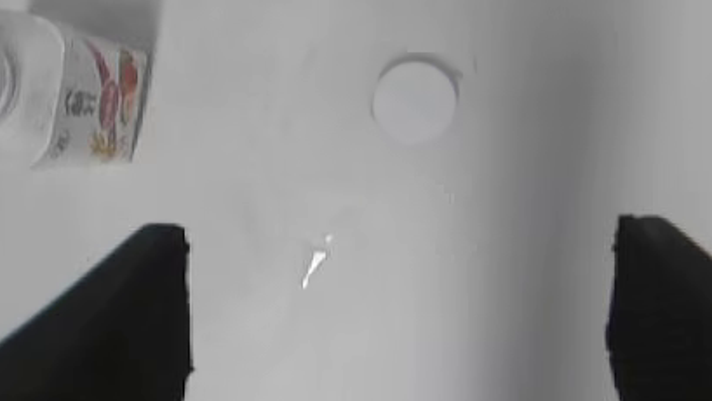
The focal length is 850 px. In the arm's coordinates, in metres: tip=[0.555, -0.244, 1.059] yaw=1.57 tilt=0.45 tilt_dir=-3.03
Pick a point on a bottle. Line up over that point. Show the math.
Bottle: at (16, 88)
Where the gripper would land: (424, 170)
Gap right in the picture: about -0.140 m
Gap up in the picture: about 0.036 m
Picture right, in the arm's axes = (cos(yaw), sin(yaw)) = (cos(1.57), sin(1.57)) = (0.001, 1.000)
Picture up, in the arm's axes = (-sin(yaw), cos(yaw)) = (-1.000, 0.001)
Move = gap right * picture right + gap up * picture up = -0.140 * (0.001, 1.000) + 0.036 * (-1.000, 0.001) = (-0.036, -0.140) m
New position = tip + move = (0.555, -0.244) + (-0.036, -0.140) = (0.519, -0.384) m
Distance to move = sqrt((-0.036)^2 + (-0.140)^2) = 0.145 m
Lined up already (within 0.02 m)? 0.145 >= 0.02, so no
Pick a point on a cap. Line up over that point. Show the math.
Cap: at (420, 100)
Where the gripper would land: (424, 170)
Gap right in the picture: about -0.002 m
Gap up in the picture: about 0.033 m
Picture right, in the arm's axes = (cos(yaw), sin(yaw)) = (cos(1.57), sin(1.57)) = (0.001, 1.000)
Picture up, in the arm's axes = (-sin(yaw), cos(yaw)) = (-1.000, 0.001)
Move = gap right * picture right + gap up * picture up = -0.002 * (0.001, 1.000) + 0.033 * (-1.000, 0.001) = (-0.033, -0.002) m
New position = tip + move = (0.555, -0.244) + (-0.033, -0.002) = (0.522, -0.246) m
Distance to move = sqrt((-0.033)^2 + (-0.002)^2) = 0.033 m
Lined up already (within 0.02 m)? 0.033 >= 0.02, so no
